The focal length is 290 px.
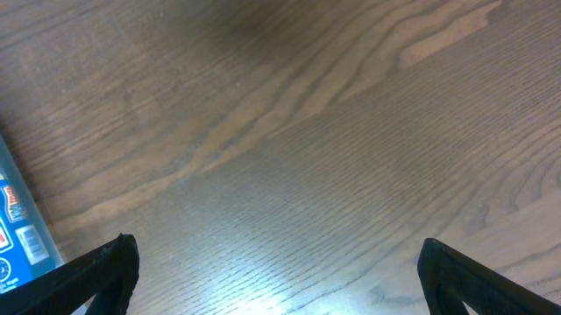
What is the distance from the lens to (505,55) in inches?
11.14

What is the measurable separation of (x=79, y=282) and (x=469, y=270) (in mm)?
97

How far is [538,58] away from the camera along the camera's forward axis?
0.930 ft

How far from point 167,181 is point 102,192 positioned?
0.212ft

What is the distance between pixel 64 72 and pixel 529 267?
0.504 meters

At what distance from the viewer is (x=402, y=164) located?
28.3cm

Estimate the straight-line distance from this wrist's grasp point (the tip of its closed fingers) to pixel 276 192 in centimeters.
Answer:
18.6

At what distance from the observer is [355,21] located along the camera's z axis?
28.0cm

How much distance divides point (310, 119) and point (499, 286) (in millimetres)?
229

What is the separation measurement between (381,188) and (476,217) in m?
0.102

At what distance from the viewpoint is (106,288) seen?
8.4cm

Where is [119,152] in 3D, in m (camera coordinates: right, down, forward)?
(-0.155, -0.003, 0.277)

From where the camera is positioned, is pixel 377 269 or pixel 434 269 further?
pixel 377 269

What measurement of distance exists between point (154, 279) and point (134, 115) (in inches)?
6.41

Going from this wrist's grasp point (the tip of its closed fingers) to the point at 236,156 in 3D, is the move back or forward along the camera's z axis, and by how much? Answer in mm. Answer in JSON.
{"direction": "forward", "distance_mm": 185}

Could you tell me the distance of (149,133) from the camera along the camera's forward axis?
27.7cm

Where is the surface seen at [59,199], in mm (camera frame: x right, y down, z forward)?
(-215, 43, 276)

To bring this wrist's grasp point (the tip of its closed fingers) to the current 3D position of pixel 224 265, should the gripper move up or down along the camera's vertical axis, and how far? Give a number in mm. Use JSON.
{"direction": "down", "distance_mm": 74}

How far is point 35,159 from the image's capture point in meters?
0.275

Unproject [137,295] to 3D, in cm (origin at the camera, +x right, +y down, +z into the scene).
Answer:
(-13.9, 13.8, 28.0)

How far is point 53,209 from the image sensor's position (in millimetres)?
276

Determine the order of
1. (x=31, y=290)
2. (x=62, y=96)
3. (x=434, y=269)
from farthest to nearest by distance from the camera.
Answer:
(x=62, y=96) > (x=434, y=269) > (x=31, y=290)

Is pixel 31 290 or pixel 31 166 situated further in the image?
pixel 31 166

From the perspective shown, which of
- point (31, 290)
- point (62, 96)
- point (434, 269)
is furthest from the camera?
point (62, 96)

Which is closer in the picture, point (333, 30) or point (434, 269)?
point (434, 269)

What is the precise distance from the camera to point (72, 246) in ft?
0.910

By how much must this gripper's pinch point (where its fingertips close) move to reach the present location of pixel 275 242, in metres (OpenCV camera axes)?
(-0.002, 0.051, 0.187)
